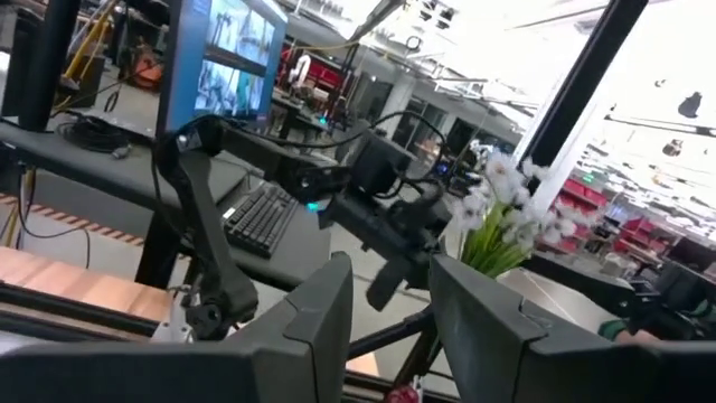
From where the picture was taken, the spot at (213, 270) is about 558 mm away.
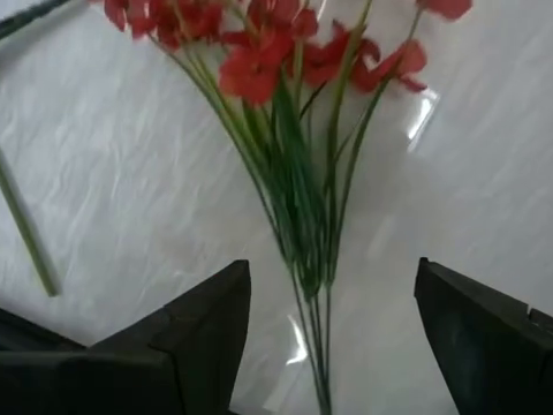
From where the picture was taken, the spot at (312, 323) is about 236 mm away.
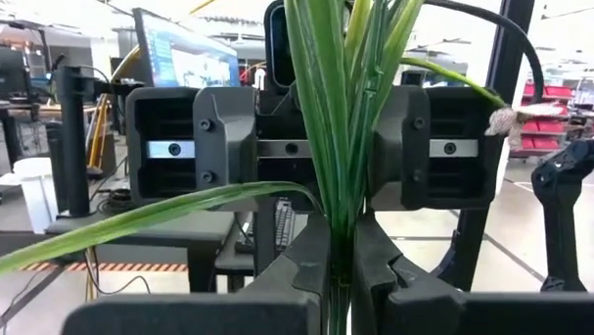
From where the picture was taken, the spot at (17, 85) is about 3445 mm away.
